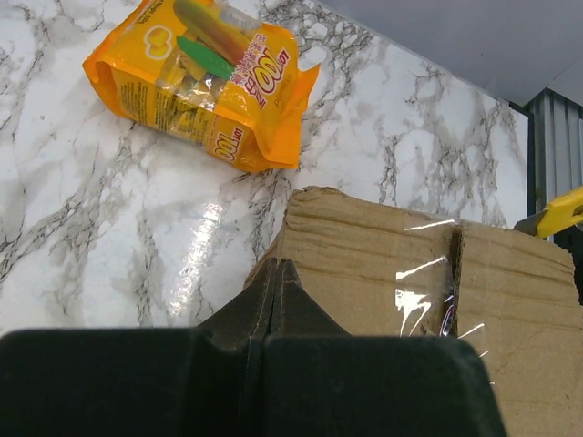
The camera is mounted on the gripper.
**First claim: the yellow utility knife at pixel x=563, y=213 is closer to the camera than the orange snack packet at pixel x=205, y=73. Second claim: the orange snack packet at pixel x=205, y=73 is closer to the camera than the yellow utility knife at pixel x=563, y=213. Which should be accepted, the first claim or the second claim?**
The first claim.

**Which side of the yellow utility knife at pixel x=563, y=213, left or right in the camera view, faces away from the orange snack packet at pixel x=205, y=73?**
Right.

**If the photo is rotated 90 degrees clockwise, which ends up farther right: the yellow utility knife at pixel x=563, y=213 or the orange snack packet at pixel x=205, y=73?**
The orange snack packet.

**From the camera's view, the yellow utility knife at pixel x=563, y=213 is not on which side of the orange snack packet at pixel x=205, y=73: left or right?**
Left.

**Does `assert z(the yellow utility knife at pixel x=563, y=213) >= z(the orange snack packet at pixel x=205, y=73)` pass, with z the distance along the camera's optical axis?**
No.

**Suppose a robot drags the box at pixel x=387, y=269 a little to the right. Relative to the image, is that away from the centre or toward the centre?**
Away from the centre.

